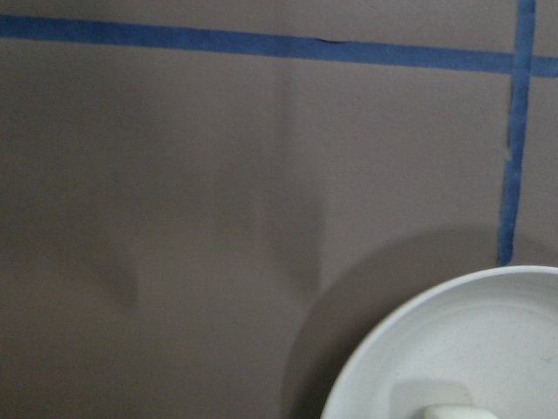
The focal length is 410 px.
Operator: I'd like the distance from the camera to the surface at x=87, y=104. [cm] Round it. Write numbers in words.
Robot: nineteen centimetres
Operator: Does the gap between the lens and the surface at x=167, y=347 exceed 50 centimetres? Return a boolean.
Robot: false
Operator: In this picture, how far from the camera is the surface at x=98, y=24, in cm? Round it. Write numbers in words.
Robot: nineteen centimetres
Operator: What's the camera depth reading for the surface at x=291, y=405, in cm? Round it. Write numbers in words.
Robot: twenty-one centimetres
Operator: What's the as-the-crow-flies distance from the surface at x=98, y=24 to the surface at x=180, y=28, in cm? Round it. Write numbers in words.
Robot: four centimetres
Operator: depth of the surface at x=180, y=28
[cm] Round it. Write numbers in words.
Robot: nineteen centimetres
